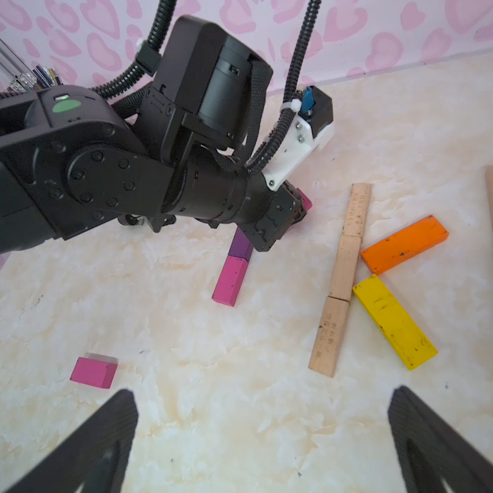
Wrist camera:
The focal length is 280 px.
Is rightward gripper motion going to take it away from the laid pink block at pixel (231, 281)?
Yes.
After a forward step of 10 cm, would the gripper's fingertips sit beyond the orange block at pixel (405, 243)?
No.
Horizontally in the image, is the orange block at pixel (405, 243) on the left or the right of the laid pink block at pixel (231, 281)?
Right.
